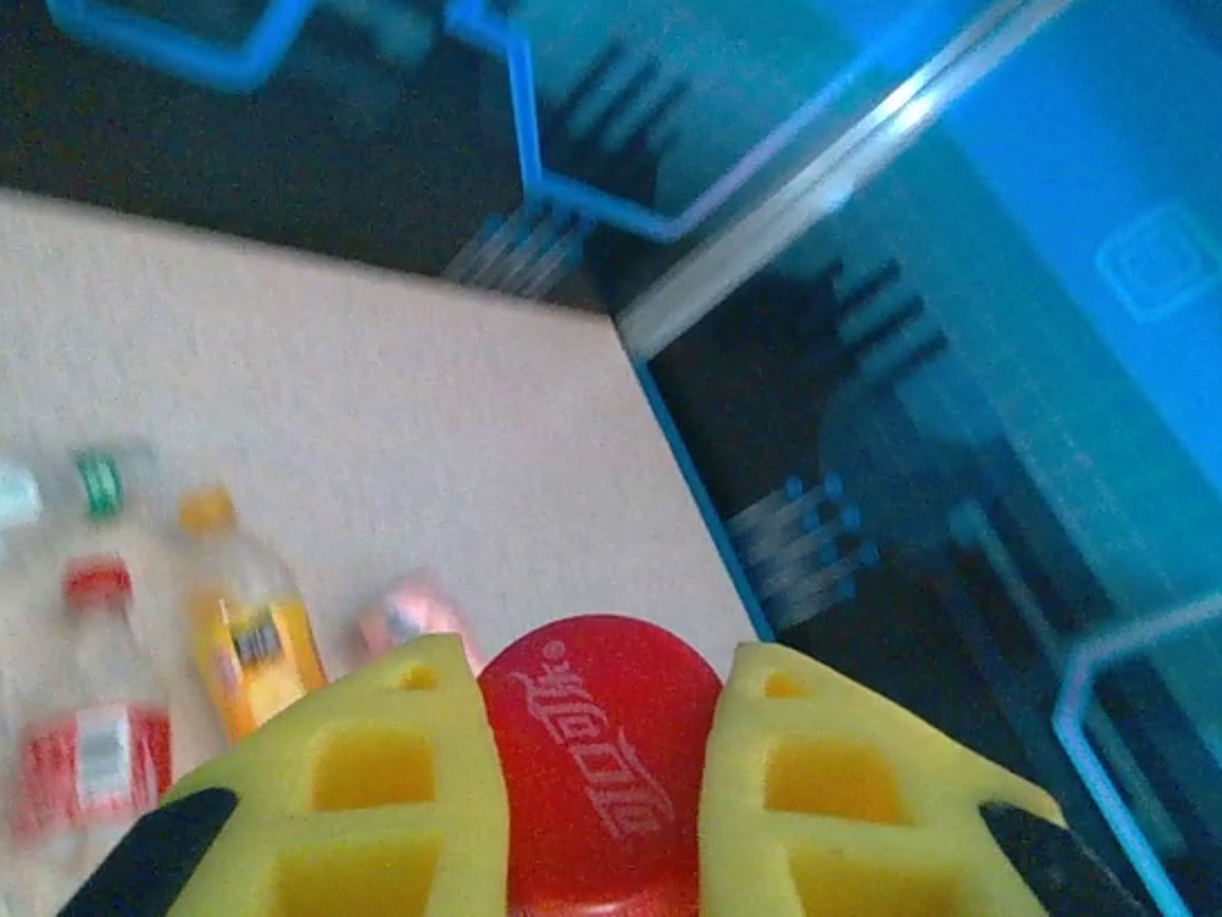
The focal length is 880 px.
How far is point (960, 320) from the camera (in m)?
0.804
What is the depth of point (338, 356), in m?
0.696
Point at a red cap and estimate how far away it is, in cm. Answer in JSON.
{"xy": [598, 702], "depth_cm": 8.3}
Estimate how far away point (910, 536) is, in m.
0.818
